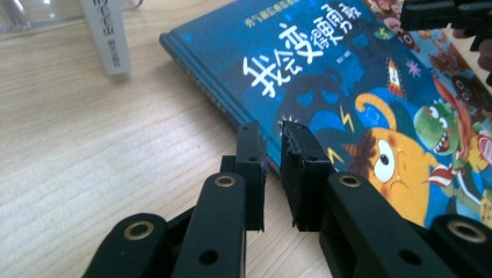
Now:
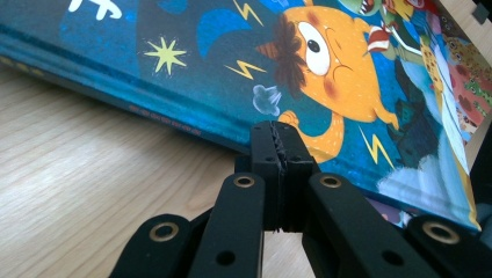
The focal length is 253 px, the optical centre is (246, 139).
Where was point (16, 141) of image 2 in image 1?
hidden
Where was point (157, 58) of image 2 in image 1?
hidden
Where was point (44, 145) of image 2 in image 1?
hidden
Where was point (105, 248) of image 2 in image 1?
[277, 261]
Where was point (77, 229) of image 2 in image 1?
[263, 248]
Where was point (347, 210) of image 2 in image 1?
on the gripper
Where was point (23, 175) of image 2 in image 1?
hidden
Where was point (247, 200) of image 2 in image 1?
on the gripper
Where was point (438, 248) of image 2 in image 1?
on the gripper
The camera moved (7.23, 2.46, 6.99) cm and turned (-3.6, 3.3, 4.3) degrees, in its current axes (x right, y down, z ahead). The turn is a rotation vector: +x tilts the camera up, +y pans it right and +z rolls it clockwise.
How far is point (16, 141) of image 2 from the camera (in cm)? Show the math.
Same point in image 1: hidden, so can't triangulate
Depth ≈ 9.9 cm
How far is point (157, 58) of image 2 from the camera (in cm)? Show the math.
Same point in image 1: hidden, so can't triangulate
Depth ≈ 10.7 cm
